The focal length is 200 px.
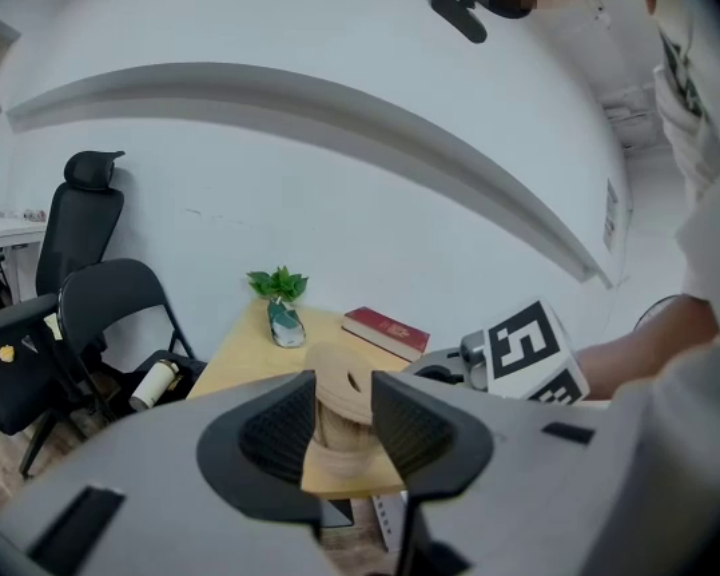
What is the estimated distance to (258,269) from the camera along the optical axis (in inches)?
27.16

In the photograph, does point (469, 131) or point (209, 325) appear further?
point (209, 325)

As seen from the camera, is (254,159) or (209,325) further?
(209,325)

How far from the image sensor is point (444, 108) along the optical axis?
1.698 feet

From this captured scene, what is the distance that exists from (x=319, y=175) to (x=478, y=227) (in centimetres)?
75.6

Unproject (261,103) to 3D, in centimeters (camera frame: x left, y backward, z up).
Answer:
(35.7, -51.7, 67.8)

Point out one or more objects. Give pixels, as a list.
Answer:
- distant box [341, 384]

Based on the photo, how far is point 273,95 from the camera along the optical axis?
510 millimetres

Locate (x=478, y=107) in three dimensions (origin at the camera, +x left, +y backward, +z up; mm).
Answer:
(-466, -535, 668)

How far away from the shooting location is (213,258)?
2.091ft

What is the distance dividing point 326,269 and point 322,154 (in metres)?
0.430

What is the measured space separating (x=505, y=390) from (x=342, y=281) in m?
0.690

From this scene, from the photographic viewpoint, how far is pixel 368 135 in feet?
2.112

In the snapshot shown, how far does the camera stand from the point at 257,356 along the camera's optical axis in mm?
414

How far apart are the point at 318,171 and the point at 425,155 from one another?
1.467 feet

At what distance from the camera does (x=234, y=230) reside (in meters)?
0.631

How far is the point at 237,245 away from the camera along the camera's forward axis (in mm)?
648
